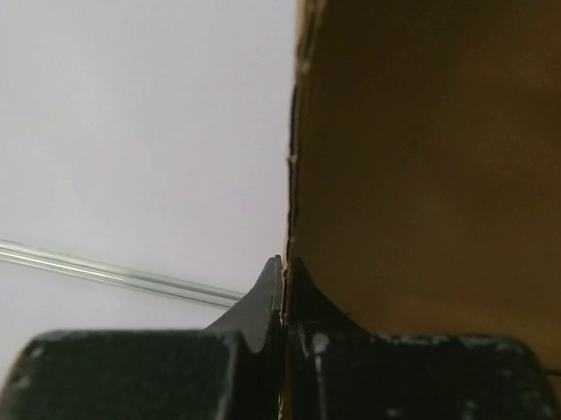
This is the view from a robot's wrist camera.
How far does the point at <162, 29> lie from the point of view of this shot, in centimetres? Depth: 44 cm.
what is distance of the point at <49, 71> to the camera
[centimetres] Roughly 49 cm from the viewpoint.
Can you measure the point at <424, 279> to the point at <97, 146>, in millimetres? Close to 512 mm.
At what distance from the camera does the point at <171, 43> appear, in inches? About 18 in.
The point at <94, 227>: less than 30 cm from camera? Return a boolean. False
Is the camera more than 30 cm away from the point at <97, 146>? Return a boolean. True
